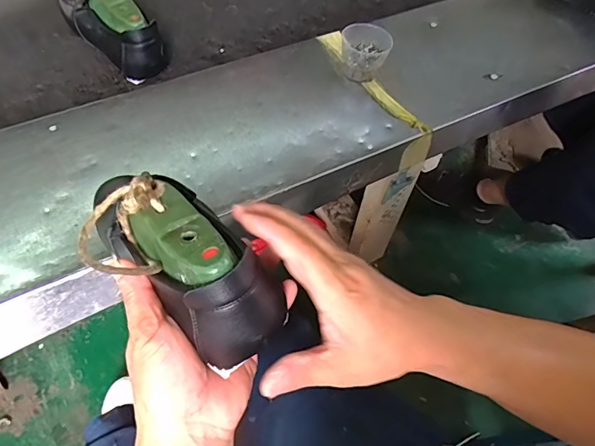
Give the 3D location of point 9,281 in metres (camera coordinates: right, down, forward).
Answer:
(-0.263, 0.053, 0.393)

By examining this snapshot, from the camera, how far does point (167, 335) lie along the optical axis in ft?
0.877

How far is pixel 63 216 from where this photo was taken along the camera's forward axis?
0.433m

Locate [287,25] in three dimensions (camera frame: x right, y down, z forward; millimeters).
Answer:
(-16, -319, 697)

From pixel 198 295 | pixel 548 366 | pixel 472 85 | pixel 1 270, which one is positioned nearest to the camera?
pixel 198 295

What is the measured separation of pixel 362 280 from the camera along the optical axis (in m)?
0.282

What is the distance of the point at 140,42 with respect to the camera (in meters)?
0.568

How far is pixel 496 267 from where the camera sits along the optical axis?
122.1cm

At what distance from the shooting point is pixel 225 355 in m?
0.277

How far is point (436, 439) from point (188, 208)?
1.375ft

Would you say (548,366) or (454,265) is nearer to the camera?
(548,366)

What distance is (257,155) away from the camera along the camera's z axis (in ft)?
1.612

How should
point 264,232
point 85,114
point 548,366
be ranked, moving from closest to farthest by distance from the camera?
point 264,232 < point 548,366 < point 85,114

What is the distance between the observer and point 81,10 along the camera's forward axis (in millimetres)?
611

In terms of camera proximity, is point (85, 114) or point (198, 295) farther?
point (85, 114)

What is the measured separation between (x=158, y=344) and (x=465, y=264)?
3.627ft

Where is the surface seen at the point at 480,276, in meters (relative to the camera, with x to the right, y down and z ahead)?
(0.506, 0.149, 1.196)

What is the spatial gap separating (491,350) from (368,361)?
0.100 meters

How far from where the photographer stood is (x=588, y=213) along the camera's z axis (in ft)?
2.901

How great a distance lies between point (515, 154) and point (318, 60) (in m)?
0.969

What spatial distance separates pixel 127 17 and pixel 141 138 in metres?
0.183

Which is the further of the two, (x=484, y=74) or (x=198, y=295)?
(x=484, y=74)

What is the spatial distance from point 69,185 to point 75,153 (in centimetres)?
4.6
